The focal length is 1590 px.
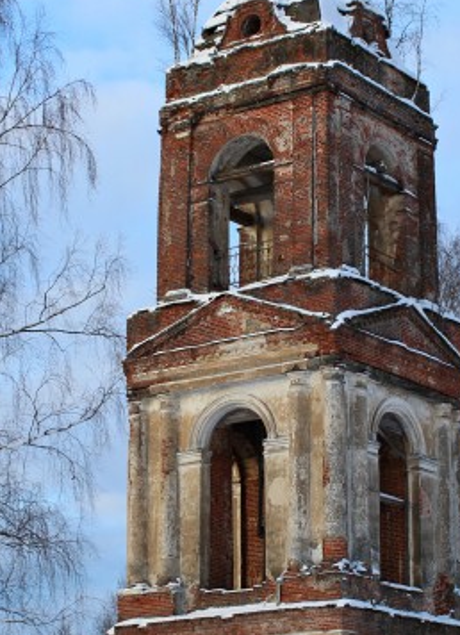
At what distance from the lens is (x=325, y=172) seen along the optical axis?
22869mm

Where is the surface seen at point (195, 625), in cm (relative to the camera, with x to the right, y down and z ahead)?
(-48, 422, 2176)

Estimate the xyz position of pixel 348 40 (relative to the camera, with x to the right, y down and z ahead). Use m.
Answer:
(1.79, -4.17, 24.02)

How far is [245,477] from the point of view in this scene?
24.7m

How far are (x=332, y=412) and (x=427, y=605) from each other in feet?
11.2

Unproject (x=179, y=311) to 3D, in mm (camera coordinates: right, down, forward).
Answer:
(-750, -92, 23610)

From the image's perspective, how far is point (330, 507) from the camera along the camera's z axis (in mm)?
21021

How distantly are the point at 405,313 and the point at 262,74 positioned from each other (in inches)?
167

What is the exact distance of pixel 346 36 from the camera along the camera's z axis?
946 inches

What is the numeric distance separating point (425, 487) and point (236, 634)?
379 centimetres

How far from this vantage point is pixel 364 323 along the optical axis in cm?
2219

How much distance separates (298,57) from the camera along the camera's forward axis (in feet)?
77.9

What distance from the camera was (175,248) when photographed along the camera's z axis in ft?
79.6

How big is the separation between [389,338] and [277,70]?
14.3ft

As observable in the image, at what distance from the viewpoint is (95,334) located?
19.1 meters

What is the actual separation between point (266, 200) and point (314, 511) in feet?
20.6

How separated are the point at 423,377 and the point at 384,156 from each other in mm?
3645

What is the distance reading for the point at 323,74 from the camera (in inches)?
917
